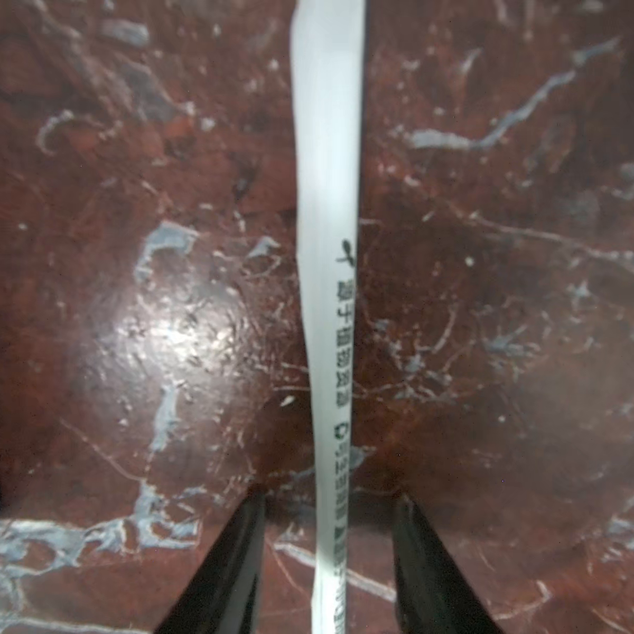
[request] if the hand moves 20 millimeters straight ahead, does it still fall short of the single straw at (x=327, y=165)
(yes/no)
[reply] No.
